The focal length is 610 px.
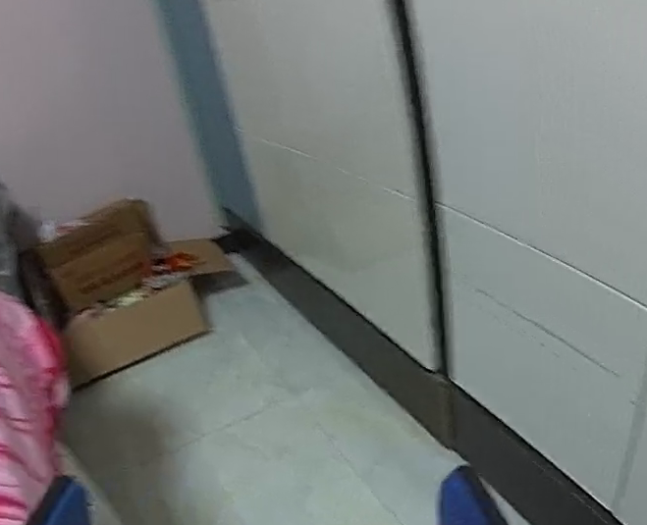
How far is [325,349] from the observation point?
4.741 ft

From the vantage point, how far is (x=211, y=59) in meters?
1.403

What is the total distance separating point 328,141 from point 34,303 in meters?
0.893

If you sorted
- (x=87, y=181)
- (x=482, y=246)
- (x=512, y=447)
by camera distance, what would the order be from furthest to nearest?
(x=87, y=181) → (x=512, y=447) → (x=482, y=246)

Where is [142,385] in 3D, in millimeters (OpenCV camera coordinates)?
(-450, 304, 1439)

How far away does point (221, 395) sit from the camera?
53.37 inches

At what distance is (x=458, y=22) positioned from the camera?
629 mm

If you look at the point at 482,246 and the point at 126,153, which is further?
the point at 126,153

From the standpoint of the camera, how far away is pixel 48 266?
143.0 centimetres

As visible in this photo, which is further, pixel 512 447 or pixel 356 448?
pixel 356 448

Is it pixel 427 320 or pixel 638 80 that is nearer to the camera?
pixel 638 80

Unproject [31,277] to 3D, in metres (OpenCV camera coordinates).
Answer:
(-0.754, 0.026, 1.441)

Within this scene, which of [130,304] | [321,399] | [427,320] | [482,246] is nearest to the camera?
[482,246]

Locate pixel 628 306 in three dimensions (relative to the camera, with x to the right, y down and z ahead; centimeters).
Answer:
(31.2, 3.7, 55.8)

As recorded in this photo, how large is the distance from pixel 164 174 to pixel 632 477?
1.550 m

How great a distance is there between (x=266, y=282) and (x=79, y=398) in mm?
643

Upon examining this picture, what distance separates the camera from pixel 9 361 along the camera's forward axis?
662mm

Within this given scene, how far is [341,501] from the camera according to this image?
3.378 feet

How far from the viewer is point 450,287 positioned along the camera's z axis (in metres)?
0.875

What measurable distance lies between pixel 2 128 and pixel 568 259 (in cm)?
152.8

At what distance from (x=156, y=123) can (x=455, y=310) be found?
1199 mm

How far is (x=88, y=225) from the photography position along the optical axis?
1.455 m

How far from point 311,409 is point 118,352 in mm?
568
